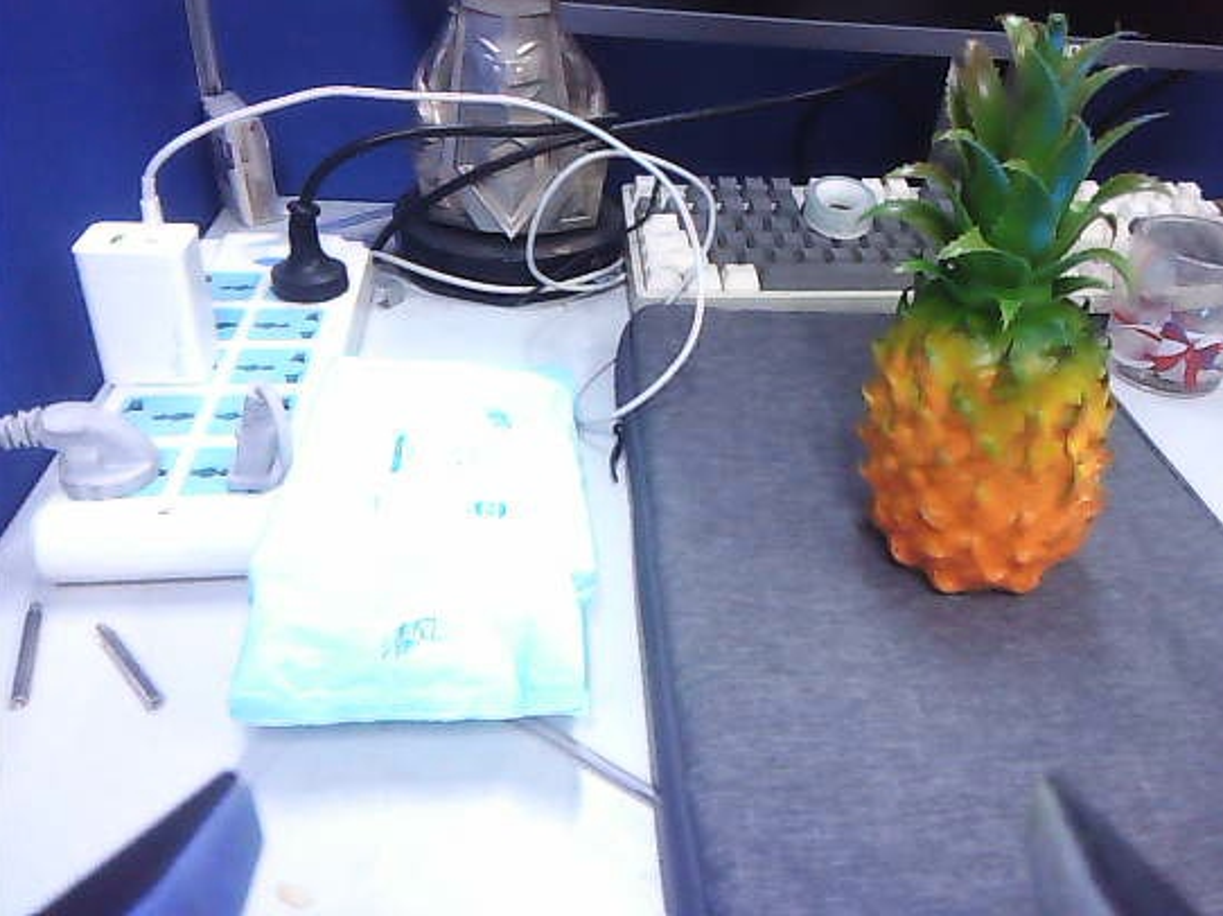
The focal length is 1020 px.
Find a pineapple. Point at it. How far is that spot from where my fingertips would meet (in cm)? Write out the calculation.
Where the fingertips would meet: pixel (636, 788), depth ≈ 9.5 cm
Pineapple: pixel (991, 407), depth ≈ 37.6 cm
Forward = object depth - fingertip depth = 37.6 - 9.5 = 28.1 cm
Right of the fingertips ≈ 10.3 cm
Down from the fingertips ≈ -2.7 cm
Total distance = √(forward² + right² + down²) = √(28.1² + 10.3² + (-2.7)²) = 30.0 cm
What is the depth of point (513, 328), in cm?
61.7
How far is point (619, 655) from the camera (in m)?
0.403
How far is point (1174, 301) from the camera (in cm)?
60.1
